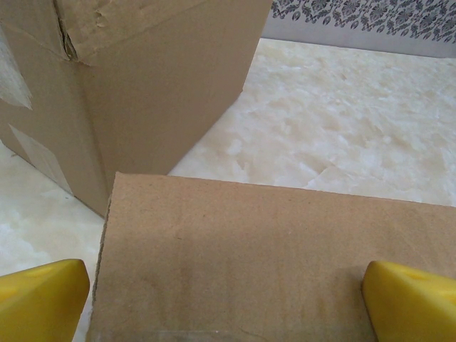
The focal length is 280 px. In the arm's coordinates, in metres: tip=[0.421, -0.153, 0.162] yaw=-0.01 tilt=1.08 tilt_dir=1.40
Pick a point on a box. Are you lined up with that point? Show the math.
Box: at (117, 83)
Spot straight below the gripper: (225, 275)
Gap right in the picture: about -0.052 m
Gap up in the picture: about 0.084 m
Picture right, in the arm's axes = (cos(yaw), sin(yaw)) = (cos(-0.01), sin(-0.01)) = (1.000, -0.010)
Picture up, in the arm's axes = (-sin(yaw), cos(yaw)) = (0.010, 1.000)
Move = gap right * picture right + gap up * picture up = -0.052 * (1.000, -0.010) + 0.084 * (0.010, 1.000) = (-0.051, 0.085) m
New position = tip + move = (0.421, -0.153) + (-0.051, 0.085) = (0.370, -0.068) m
Length of the move = sqrt((-0.051)^2 + 0.085^2) = 0.099 m
Lined up (within 0.02 m)? 0.099 >= 0.02, so no
